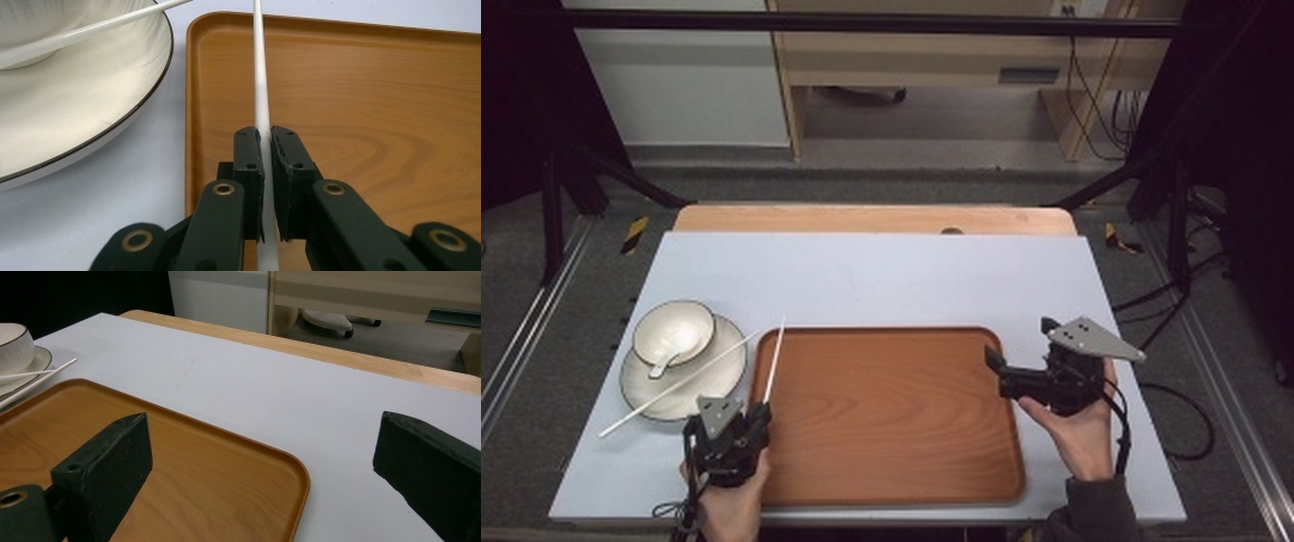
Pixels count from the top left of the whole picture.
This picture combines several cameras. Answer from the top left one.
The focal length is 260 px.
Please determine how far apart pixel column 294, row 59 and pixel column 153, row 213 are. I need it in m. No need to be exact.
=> 0.15
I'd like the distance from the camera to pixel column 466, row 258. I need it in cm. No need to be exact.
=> 5
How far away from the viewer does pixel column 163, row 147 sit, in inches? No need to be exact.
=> 6
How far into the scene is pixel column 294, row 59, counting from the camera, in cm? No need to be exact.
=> 20
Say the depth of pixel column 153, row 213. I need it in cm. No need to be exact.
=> 12
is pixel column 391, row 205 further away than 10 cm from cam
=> yes
